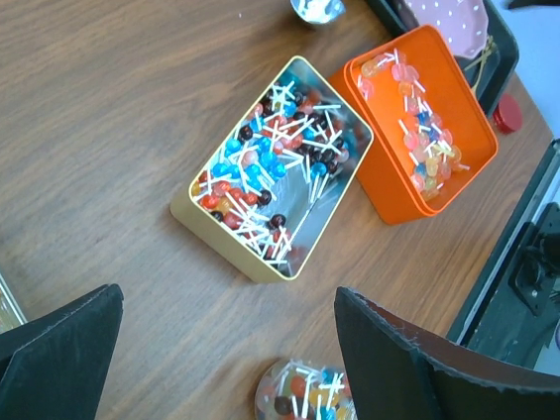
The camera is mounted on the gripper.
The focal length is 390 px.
The distance from the fingertips to the jar at pixel (305, 410) is 7.0 in.
